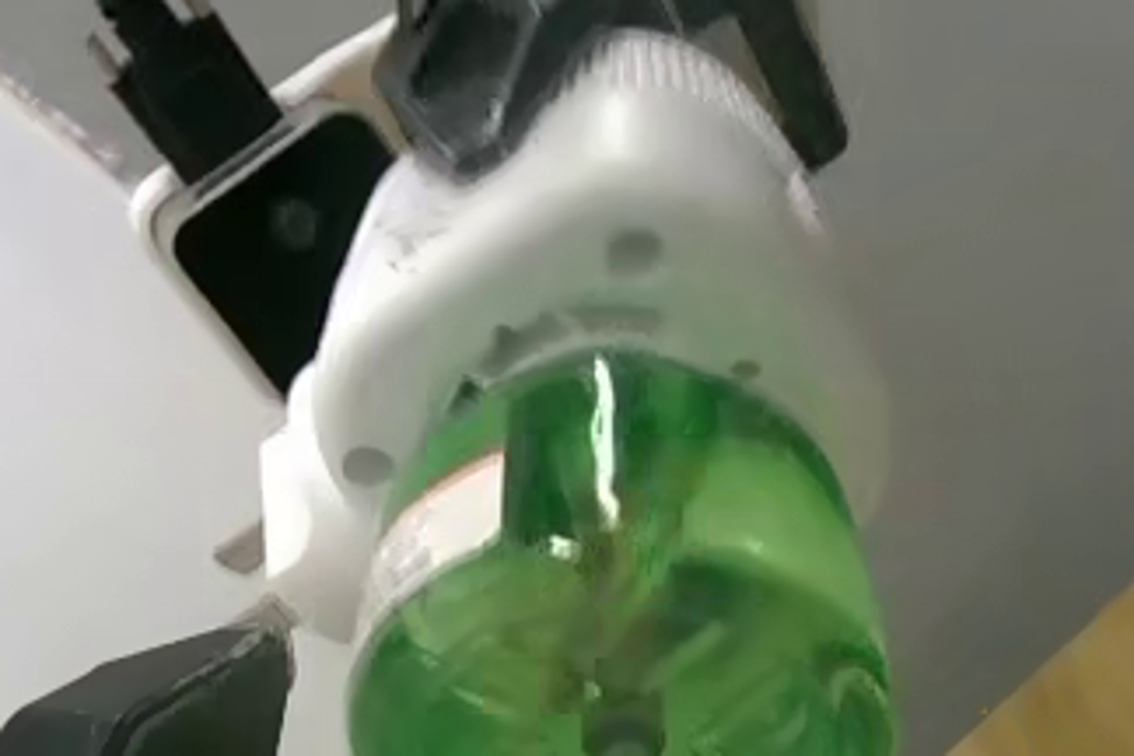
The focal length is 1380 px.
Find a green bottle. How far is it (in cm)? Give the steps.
Position in the image: (624, 684)
Opposite edges: (359, 661), (874, 601)
Size in the image = sqrt((874 - 359)^2 + (661 - 601)^2) = 518 px
True size ≈ 4.2 cm
Depth = focal length * true size / size in the image = 1380 * 4.2 / 518 = 11.2 cm
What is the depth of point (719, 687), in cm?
11.2
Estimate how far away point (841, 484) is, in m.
0.140
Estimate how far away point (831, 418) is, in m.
0.139
